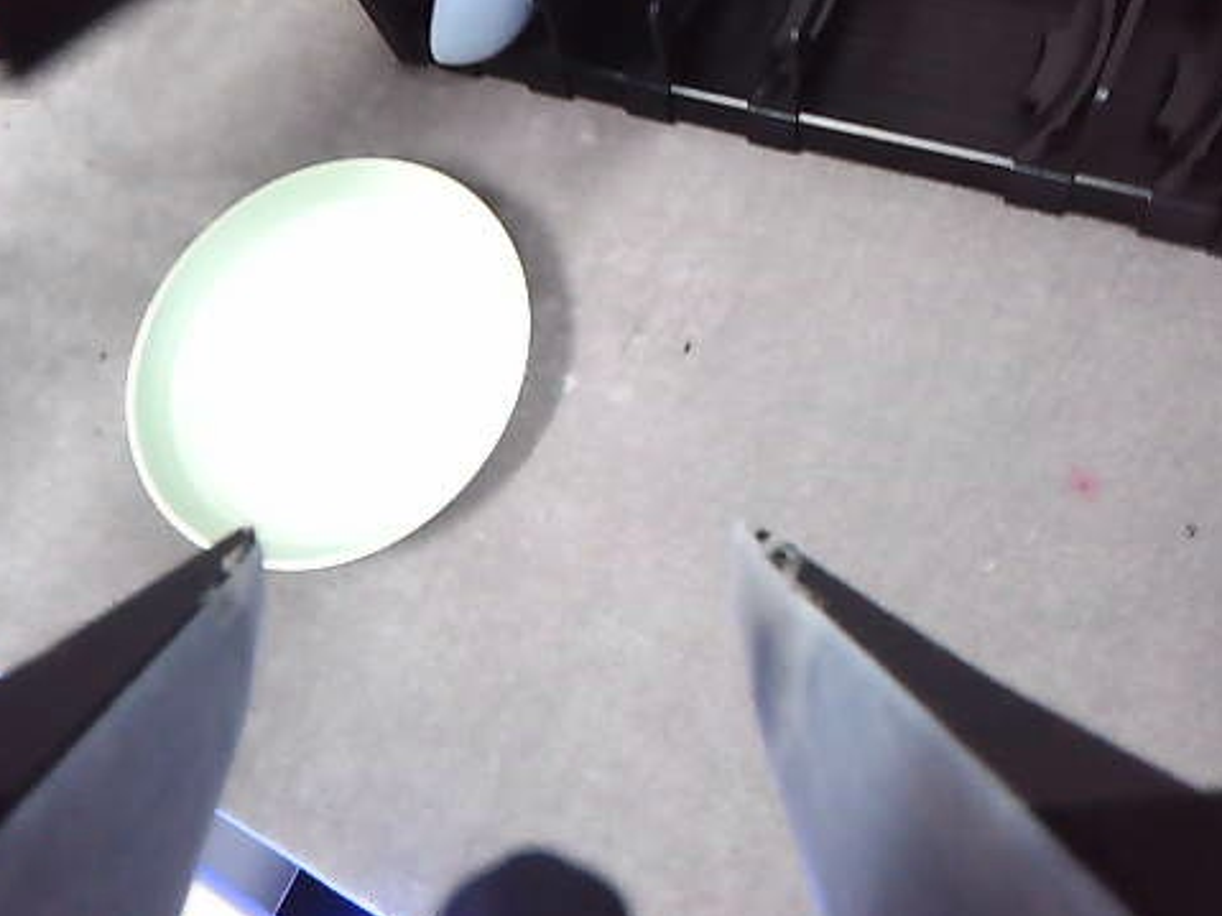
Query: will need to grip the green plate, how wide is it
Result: 19.9 cm.
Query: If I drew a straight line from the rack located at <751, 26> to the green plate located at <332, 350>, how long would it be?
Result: 24.8 cm.
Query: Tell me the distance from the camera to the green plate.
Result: 54.8 cm.
